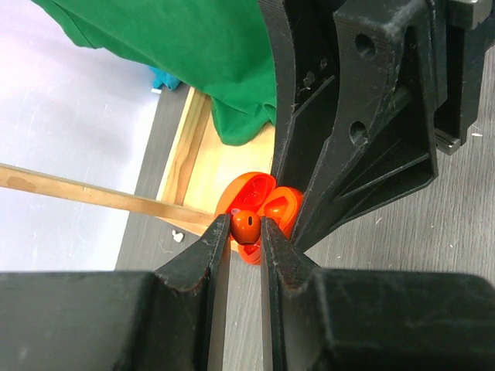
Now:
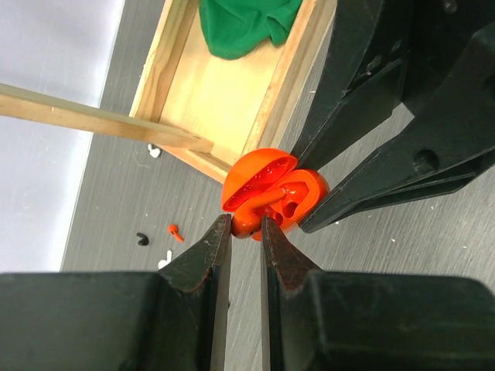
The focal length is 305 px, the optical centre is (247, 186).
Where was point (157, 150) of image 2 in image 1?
[180, 234]
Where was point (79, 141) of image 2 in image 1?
[112, 238]
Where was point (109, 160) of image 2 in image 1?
[138, 252]
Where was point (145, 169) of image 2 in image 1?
[170, 255]
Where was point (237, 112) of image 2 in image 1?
hidden
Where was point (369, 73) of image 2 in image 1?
[308, 87]
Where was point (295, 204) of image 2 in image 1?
[280, 219]
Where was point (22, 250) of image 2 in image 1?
hidden
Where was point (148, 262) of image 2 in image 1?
hidden
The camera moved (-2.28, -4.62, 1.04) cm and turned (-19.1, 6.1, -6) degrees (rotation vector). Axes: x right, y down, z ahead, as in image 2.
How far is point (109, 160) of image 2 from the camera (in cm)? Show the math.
Match in image 1: (138, 252)
Lens distortion: small
Without the rotation = (138, 252) rotated by (19.1, -6.1, 6) degrees = (100, 136)
Shift in y = 136 − 160 = -24 px
Pixels from centre = 136 − 186 = -50 px
Depth = (focal length × move down − pixels from centre × move ahead) ÷ shift = (305 × (-4.62) − (-50) × 1.04) ÷ (-24) = (-1409.1 − (-52)) ÷ (-24) = -1357.1 ÷ (-24) = 56.5 cm
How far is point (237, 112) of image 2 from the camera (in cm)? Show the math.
Match in image 1: hidden, so can't triangulate
Estimated depth ≈ 41.7 cm
